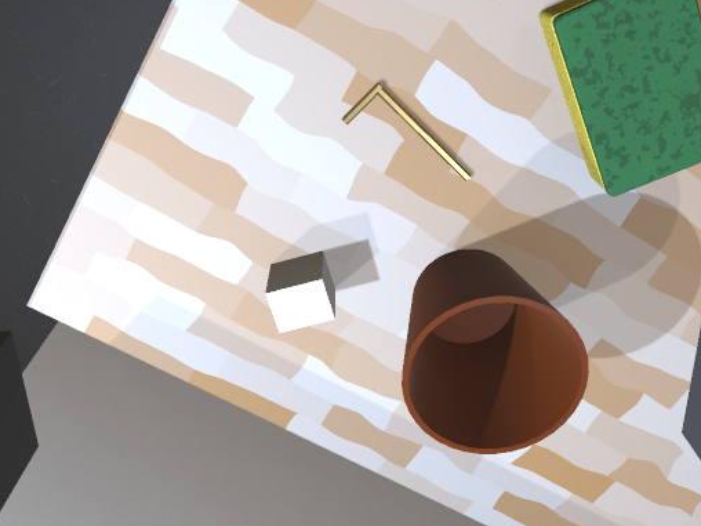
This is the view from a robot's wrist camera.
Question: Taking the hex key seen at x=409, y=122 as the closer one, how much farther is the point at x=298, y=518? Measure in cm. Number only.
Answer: 40.3

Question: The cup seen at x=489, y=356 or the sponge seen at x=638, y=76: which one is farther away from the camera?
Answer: cup

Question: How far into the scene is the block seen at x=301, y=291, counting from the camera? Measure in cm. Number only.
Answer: 36.4

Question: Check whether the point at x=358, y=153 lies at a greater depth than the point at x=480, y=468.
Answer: No.

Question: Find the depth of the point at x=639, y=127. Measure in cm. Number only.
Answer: 33.8

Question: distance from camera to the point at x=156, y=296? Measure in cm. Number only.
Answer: 40.2

